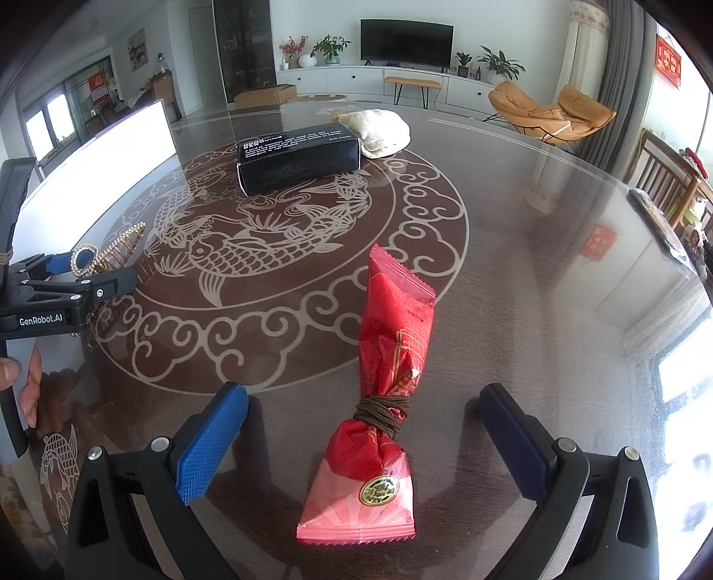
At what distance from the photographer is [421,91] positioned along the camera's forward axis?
191.4 centimetres

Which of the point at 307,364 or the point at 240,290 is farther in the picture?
the point at 240,290

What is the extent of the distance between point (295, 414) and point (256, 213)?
15.4 cm

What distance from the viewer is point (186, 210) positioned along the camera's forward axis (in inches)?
8.04

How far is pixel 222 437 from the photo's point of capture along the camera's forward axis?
3.25 inches

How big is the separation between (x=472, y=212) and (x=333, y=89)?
2937 millimetres

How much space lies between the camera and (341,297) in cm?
14.6

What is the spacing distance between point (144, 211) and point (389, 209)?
0.852 ft

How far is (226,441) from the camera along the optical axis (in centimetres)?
8.5

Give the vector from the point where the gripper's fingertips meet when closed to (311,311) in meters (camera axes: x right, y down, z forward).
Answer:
(-0.027, -0.034, 0.011)

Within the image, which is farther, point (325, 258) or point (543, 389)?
point (325, 258)

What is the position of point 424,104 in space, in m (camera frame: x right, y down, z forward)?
(0.592, -1.889, 2.007)

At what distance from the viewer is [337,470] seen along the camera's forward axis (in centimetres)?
7.6

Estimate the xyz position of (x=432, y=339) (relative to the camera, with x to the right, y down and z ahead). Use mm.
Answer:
(35, 16, 131)

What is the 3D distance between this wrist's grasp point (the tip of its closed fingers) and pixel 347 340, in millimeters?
21

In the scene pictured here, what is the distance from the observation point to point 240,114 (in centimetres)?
42.0

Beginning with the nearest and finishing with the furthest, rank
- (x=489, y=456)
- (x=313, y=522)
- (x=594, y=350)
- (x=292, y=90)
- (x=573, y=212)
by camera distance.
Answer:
(x=313, y=522) → (x=489, y=456) → (x=594, y=350) → (x=573, y=212) → (x=292, y=90)

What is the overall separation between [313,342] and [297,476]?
63 mm

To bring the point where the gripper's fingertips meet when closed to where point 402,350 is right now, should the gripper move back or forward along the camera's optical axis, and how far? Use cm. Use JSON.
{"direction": "back", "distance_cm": 2.8}

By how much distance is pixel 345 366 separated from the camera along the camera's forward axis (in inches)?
4.85

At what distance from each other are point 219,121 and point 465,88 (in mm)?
2446

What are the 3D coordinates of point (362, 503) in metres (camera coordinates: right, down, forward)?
(0.001, 0.062, 0.071)

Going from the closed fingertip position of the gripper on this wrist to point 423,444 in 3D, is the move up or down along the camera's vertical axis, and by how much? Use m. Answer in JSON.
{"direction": "down", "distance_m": 0.021}

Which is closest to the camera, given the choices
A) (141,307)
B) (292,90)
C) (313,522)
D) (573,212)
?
(313,522)

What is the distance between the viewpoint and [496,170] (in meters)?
0.244

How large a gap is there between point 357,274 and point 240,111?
55.6 centimetres

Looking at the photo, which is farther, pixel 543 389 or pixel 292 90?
pixel 292 90
